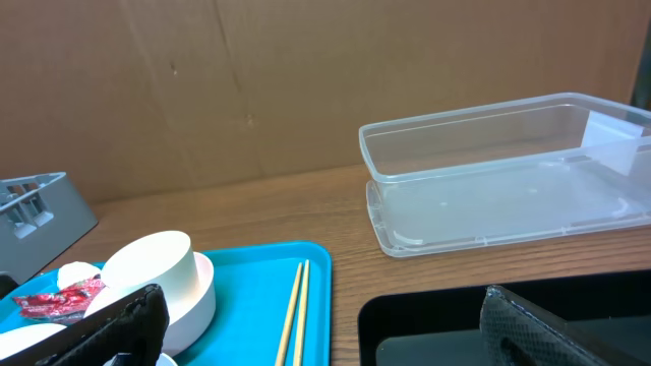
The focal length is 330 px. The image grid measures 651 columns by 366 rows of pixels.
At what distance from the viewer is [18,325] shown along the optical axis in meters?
0.38

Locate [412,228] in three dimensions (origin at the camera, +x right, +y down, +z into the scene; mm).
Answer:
(102, 53, 375)

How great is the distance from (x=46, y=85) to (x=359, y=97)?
55.6 cm

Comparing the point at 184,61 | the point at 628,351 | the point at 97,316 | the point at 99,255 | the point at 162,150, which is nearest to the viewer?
the point at 97,316

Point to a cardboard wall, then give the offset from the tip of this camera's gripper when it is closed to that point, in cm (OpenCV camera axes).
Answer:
(254, 81), offset (-11.7, -20.8, 47.7)

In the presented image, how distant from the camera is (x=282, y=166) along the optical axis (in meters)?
0.65

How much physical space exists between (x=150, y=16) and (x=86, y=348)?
1.949ft

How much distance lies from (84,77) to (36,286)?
351mm

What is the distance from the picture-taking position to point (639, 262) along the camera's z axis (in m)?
0.32

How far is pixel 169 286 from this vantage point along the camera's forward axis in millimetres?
286

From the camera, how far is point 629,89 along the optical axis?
22.52 inches

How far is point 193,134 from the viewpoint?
2.027ft

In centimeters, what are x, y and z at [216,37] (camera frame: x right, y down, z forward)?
(-17.4, -23.7, 53.8)

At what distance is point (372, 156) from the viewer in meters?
0.49

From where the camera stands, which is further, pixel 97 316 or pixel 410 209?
pixel 410 209

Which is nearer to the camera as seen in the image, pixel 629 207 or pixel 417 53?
pixel 629 207

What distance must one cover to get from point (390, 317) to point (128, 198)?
0.62 m

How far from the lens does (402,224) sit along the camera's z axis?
37.1cm
